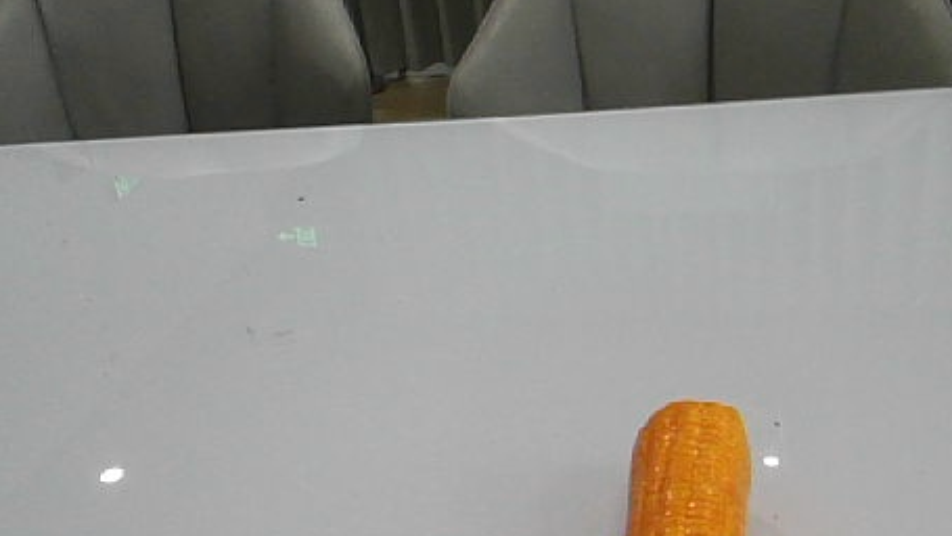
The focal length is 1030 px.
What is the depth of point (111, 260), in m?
0.683
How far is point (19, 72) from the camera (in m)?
1.158
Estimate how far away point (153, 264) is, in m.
0.669
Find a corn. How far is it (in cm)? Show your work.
Location: (693, 488)
Edge pixels: (630, 504), (747, 511)
Size in pixels = sqrt((747 - 630)^2 + (511 - 504)^2) = 117 px
Actual size ≈ 3.9 cm
Distance = focal length * actual size / size in pixels = 1030 * 3.9 / 117 = 34.3 cm
